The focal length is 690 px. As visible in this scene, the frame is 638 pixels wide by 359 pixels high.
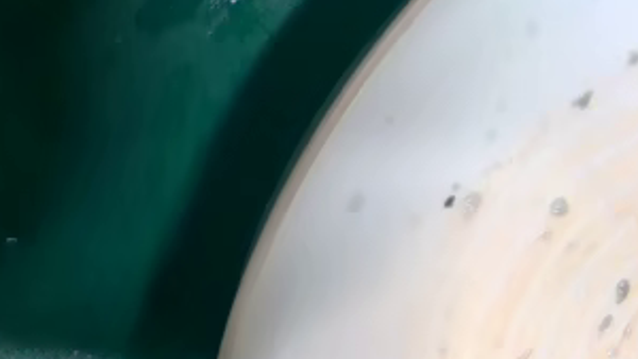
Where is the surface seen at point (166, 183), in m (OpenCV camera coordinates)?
(-0.021, 0.001, 0.094)

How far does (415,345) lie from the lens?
114 mm

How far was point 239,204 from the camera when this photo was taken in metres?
0.10

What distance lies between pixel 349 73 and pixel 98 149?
3.6 cm

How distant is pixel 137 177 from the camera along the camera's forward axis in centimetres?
9.2

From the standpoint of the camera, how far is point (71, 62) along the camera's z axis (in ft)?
0.28

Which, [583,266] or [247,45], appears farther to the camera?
[583,266]

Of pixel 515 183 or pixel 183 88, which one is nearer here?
pixel 183 88

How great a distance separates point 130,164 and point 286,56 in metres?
0.03

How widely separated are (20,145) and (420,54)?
0.06 meters

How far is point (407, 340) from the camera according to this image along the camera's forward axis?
11.3 centimetres

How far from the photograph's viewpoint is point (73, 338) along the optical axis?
96mm

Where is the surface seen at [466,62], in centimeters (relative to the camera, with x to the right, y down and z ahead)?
(2.0, -1.7, 10.2)

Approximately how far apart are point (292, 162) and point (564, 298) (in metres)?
0.05

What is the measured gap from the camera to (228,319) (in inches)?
4.13

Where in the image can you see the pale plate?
(547,230)

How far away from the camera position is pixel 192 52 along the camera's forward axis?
0.294 feet
